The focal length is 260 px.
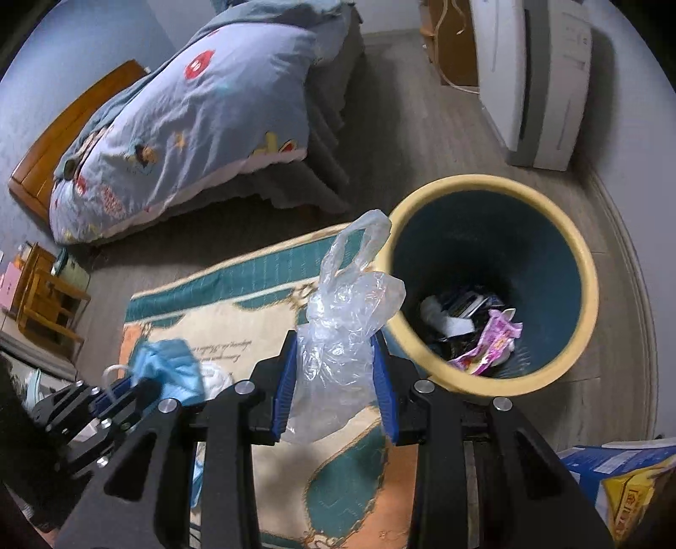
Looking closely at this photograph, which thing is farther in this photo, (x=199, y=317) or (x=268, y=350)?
(x=199, y=317)

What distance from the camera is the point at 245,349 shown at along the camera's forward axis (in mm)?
300

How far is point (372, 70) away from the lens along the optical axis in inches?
46.89

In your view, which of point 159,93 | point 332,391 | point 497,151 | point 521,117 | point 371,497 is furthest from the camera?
point 497,151

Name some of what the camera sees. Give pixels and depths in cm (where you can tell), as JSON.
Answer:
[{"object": "soft blue patterned quilt", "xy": [211, 105], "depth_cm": 32.9}, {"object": "scrunched clear thin plastic bag", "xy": [338, 337]}, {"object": "flat woven rug", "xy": [253, 304], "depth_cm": 32.6}]

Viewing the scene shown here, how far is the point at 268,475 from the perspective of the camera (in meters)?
0.215

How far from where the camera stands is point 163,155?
0.463 m

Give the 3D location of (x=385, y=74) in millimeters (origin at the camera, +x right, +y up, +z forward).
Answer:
(287, 1138, 1116)

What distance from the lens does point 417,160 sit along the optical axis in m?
0.696

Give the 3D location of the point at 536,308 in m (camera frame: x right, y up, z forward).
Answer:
(0.304, -0.047, 0.302)

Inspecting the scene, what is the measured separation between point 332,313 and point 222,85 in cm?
40.7

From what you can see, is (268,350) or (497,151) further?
(497,151)

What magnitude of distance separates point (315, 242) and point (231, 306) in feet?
0.476

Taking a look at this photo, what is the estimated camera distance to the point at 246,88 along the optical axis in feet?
0.973

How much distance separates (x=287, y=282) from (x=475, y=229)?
10.90 inches

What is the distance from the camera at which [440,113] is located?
0.795m

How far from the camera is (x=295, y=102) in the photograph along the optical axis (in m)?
0.325

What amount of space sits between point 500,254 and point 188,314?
49.8 cm
